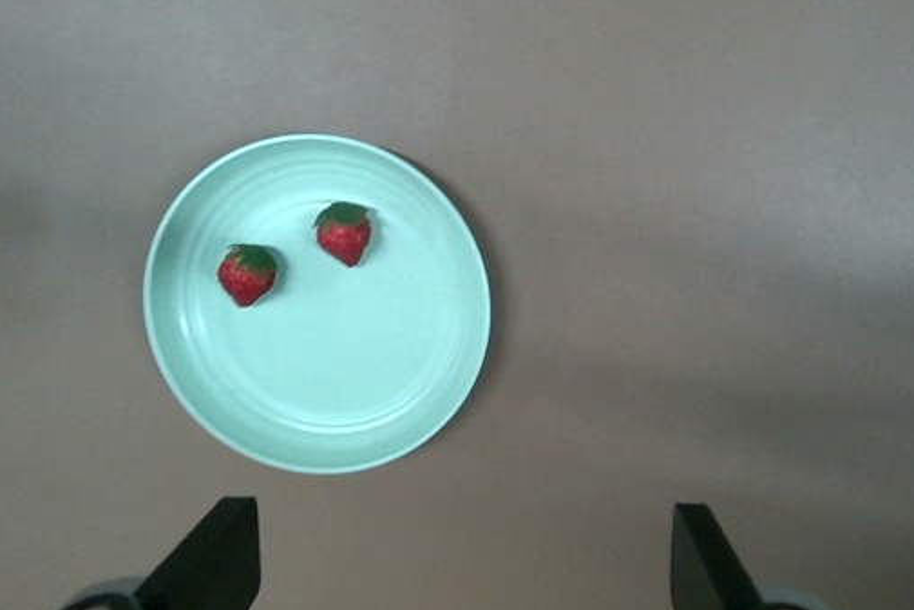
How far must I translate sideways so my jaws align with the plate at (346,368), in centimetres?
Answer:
8.9 centimetres left
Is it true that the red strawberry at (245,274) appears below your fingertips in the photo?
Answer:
no
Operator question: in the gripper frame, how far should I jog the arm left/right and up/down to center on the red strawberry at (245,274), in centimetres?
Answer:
13.9 centimetres left and 4.4 centimetres up
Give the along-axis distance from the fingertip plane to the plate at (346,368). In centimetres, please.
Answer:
approximately 25.9 centimetres
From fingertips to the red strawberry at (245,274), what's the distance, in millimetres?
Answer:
approximately 276 millimetres
